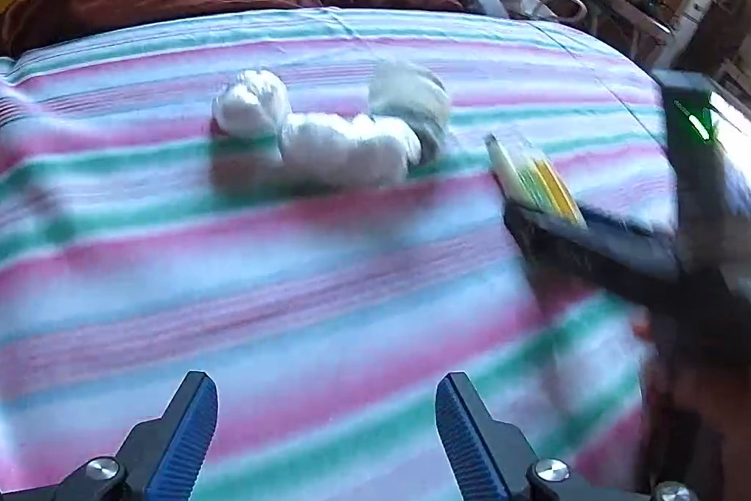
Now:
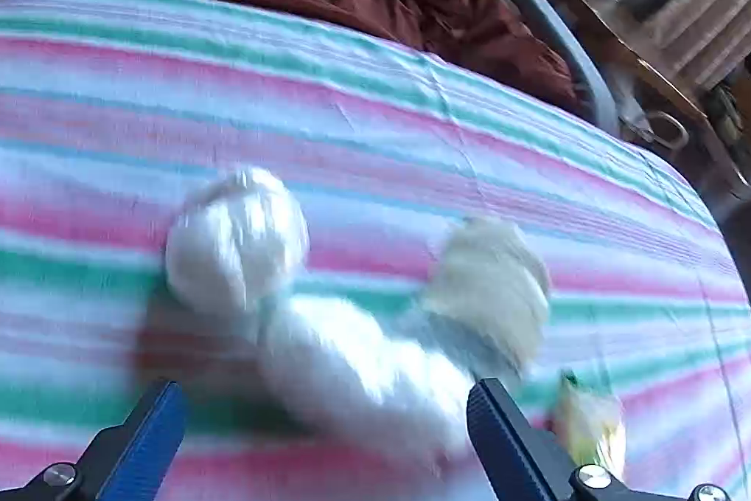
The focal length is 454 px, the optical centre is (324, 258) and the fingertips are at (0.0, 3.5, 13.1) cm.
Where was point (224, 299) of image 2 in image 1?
[253, 120]
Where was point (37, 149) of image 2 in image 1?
[109, 113]
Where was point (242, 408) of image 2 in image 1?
[281, 187]
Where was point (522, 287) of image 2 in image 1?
[417, 84]
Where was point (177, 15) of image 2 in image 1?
[157, 32]
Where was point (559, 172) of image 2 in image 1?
[451, 46]
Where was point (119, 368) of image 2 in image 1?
[205, 186]
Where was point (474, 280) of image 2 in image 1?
[387, 87]
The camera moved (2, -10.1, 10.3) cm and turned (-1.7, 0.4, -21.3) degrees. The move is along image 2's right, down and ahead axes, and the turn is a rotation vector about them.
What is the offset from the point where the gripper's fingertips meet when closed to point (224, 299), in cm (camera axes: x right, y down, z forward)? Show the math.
Same point in image 1: (253, 120)
Lens distortion: small
Corrected for the turn = (253, 120) rotated by (1.7, -0.4, 21.3) degrees = (307, 88)
Shift in y = 88 − 299 = -211 px
Pixels from centre = 88 − 258 = -170 px
Depth = (focal length × move down − pixels from centre × move ahead) / shift = (454 × (-10.1) − (-170) × 10.3) / (-211) = (-4585.4 − (-1751)) / (-211) = -2834.4 / (-211) = 13.4 cm
Right of the camera = (x − centre x) × depth / focal length = (224 − 324) × 13.4 / 454 = -3.0 cm
Down from the camera = (y − centre y) × depth / focal length = (299 − 258) × 13.4 / 454 = 1.2 cm
Offset = (right, down, depth) − fingertips = (-3.0, 1.2, 13.4) − (0.0, 3.5, 13.1) = (-3.0, -2.3, 0.3) cm
Between the fingers? no
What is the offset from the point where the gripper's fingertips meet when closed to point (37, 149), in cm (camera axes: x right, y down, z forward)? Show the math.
Same point in image 1: (109, 113)
Lens distortion: too large to triangulate
Estimated depth ≈ 15.0 cm
Right of the camera ≈ -11.4 cm
Down from the camera ≈ -4.3 cm
Offset = (right, down, depth) − fingertips = (-11.4, -4.3, 15.0) − (0.0, 3.5, 13.1) = (-11.4, -7.8, 1.9) cm
Between the fingers? no
